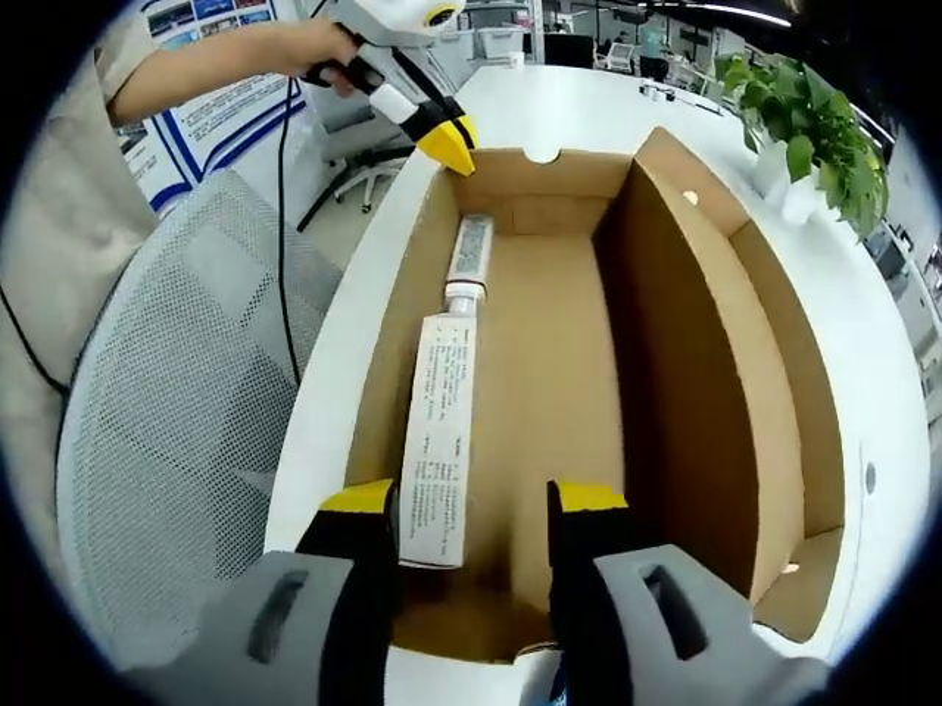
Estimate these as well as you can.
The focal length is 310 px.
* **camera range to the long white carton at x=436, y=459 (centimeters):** 11.9
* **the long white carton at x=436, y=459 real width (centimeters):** 2.6
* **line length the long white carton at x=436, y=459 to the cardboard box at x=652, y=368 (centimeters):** 14.1
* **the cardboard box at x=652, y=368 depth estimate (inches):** 6.7
